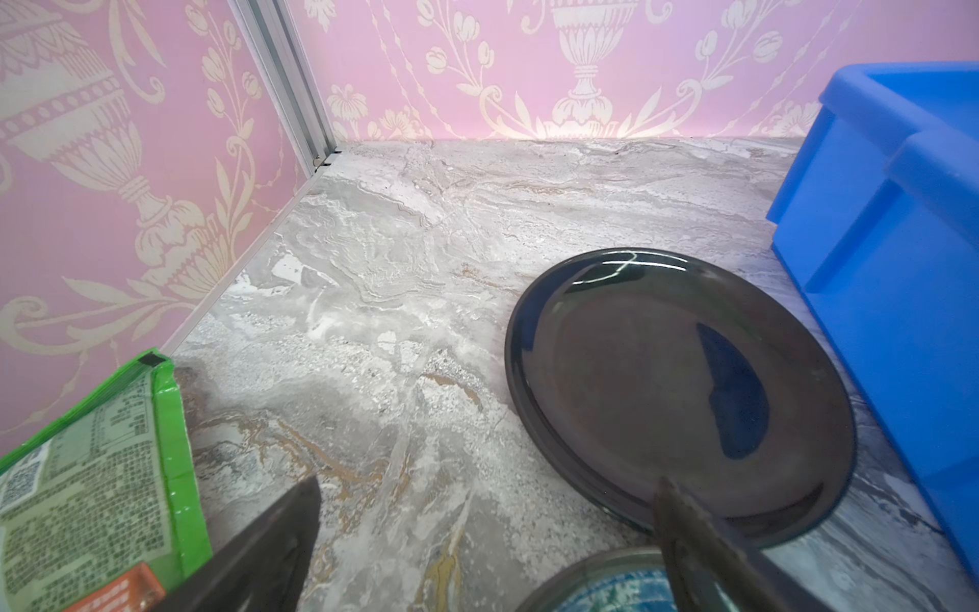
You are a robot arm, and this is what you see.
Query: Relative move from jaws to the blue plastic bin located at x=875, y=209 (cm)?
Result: Right by 17.4 centimetres, up by 5.3 centimetres, forward by 8.8 centimetres
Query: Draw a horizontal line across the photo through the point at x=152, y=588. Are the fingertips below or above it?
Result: Above
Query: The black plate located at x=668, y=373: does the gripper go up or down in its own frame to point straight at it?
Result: Down
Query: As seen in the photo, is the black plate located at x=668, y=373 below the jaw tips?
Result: No
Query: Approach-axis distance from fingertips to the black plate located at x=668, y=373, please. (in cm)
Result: Approximately 7.9 centimetres
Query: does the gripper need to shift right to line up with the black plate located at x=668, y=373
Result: Yes
